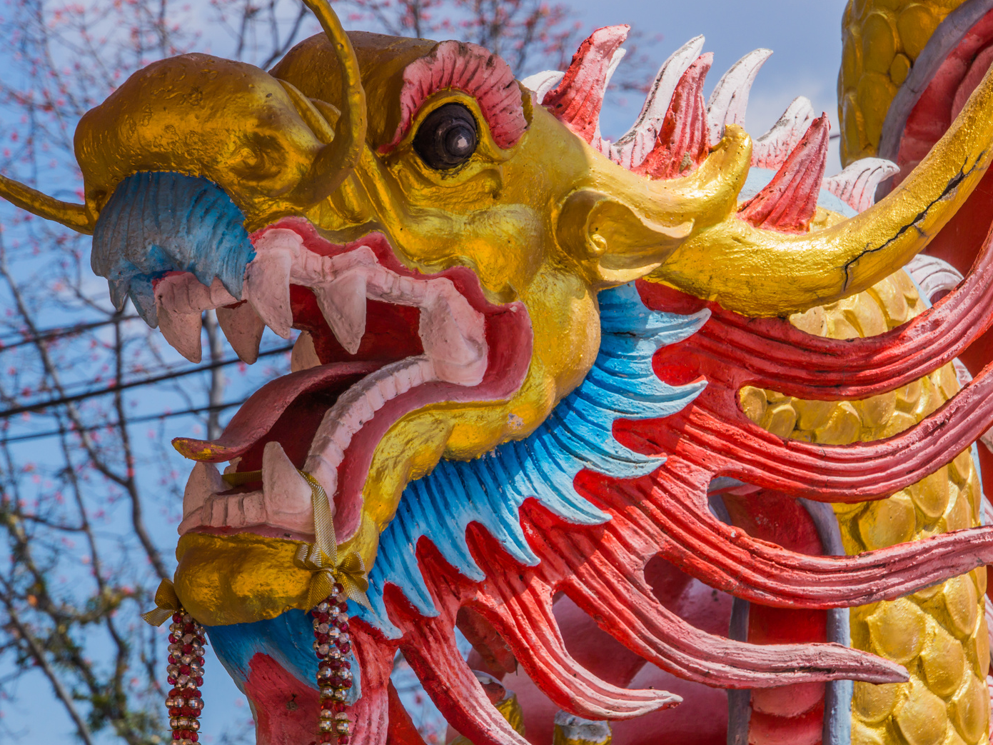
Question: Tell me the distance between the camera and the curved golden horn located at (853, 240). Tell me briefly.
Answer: Roughly 1.92 m from the viewpoint.

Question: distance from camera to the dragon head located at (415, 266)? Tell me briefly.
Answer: 1.66 m or so.

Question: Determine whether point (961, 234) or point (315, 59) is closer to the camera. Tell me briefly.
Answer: Looks like point (315, 59).

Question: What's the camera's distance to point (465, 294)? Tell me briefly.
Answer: Roughly 1.70 m.

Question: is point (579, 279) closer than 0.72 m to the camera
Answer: No.

